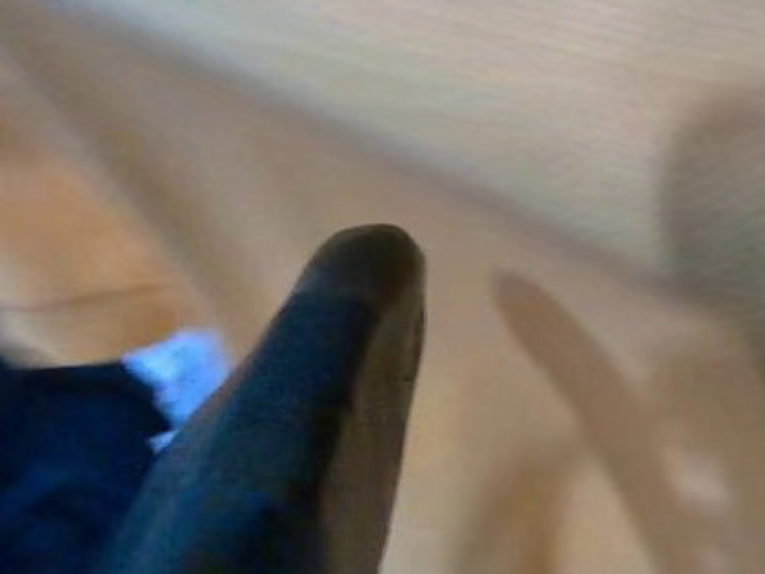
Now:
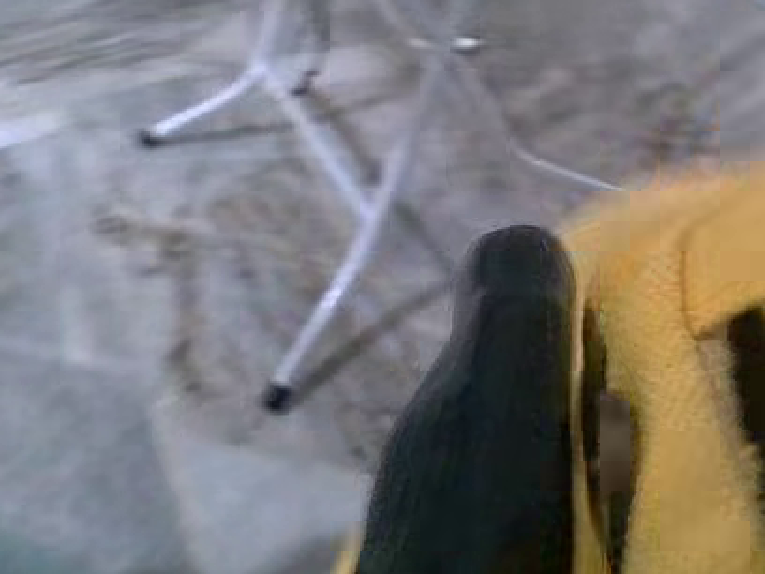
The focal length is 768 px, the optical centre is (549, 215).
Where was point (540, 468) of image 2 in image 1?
on the gripper
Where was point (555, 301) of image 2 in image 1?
on the gripper
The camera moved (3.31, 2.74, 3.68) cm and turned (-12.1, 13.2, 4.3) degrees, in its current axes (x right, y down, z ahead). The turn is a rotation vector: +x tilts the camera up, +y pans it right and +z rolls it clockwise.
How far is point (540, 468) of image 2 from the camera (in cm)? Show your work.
Match in image 1: it moves with the camera, so can't triangulate
Estimated depth: about 5.7 cm
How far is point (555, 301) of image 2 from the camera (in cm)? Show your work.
Match in image 1: it moves with the camera, so can't triangulate
Estimated depth: about 6.9 cm
